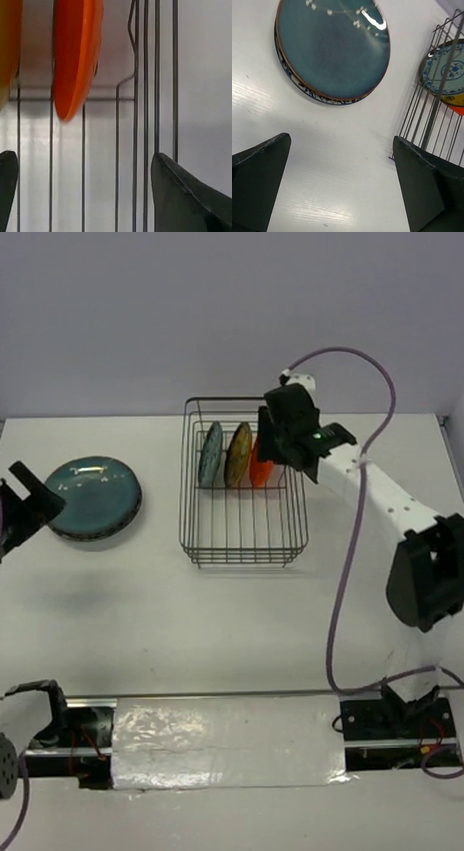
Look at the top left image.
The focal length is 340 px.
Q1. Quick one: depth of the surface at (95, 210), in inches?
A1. 12.7 inches.

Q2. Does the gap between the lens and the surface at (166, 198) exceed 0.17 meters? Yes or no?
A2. No.

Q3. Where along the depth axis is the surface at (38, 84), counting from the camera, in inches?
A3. 12.8 inches.

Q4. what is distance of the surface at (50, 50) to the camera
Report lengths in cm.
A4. 32.5 centimeters.

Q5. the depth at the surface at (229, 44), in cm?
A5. 32.7 centimeters.

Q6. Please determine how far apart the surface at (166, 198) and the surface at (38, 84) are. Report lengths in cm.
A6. 23.0 centimeters.

